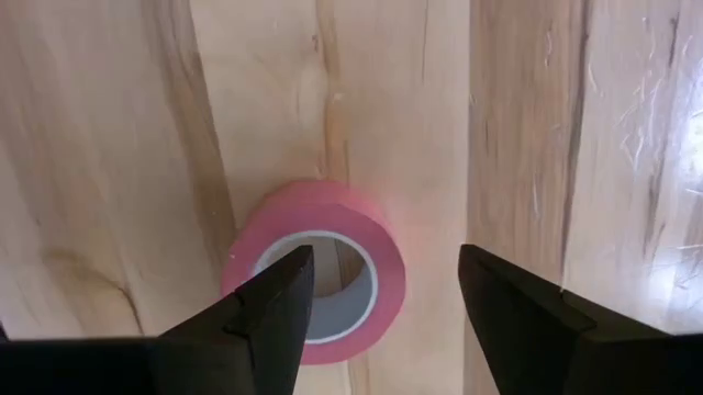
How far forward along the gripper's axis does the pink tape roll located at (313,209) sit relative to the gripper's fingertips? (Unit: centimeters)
about 1.2 centimeters
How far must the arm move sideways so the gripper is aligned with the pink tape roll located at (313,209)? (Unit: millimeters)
26 millimeters to the left
